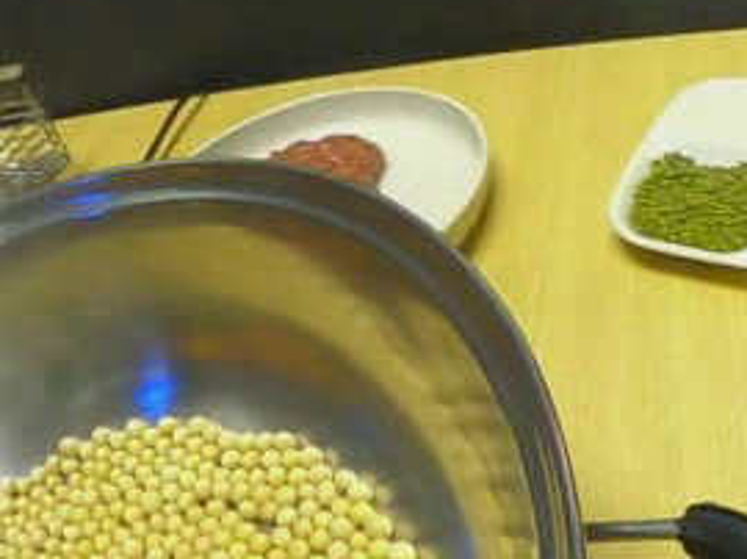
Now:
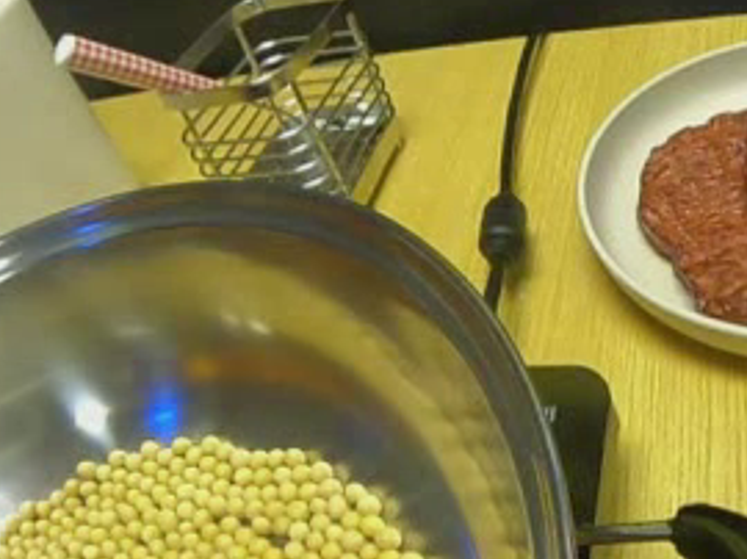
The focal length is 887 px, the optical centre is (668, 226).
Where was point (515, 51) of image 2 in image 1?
[167, 111]
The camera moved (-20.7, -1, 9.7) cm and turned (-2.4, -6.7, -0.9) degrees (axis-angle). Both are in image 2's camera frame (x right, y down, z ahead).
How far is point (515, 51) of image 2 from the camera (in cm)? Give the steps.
Match in image 1: (167, 111)
Lens distortion: too large to triangulate
Depth ≈ 52.3 cm
